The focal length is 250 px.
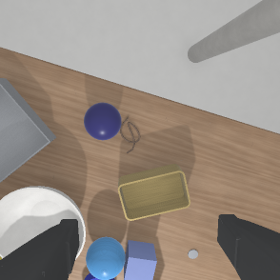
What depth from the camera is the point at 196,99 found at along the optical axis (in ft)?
4.423

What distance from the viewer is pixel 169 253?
1.484 ft

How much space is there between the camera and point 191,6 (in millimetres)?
1255

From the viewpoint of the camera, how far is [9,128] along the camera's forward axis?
38.6 centimetres

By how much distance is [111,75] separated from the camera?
129.5 centimetres

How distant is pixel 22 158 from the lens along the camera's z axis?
0.397m

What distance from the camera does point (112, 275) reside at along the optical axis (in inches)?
15.11
